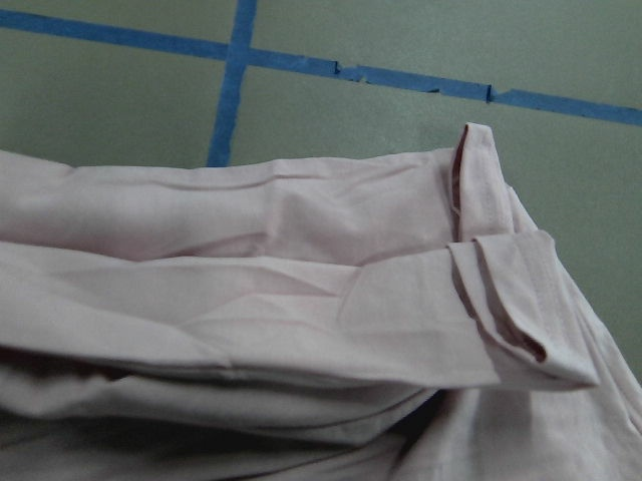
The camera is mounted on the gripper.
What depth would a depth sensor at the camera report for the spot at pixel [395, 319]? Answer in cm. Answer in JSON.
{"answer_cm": 16.6}
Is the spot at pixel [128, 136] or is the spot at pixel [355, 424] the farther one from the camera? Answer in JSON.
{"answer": "spot at pixel [128, 136]"}
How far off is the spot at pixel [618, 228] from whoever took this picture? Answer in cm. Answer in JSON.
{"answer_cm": 21.9}
